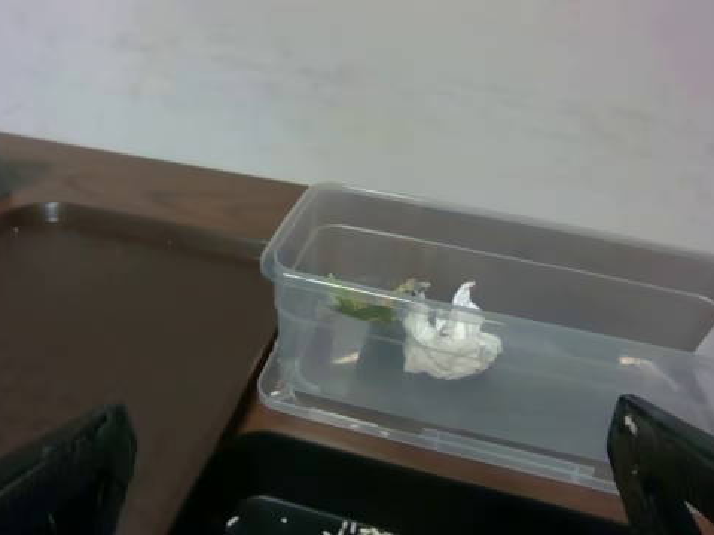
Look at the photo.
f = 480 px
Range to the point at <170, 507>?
0.247 m.

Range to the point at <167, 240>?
0.469 m.

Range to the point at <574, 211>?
0.578 m.

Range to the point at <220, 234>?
0.472 m.

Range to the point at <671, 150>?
0.526 m.

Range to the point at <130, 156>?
0.653 m.

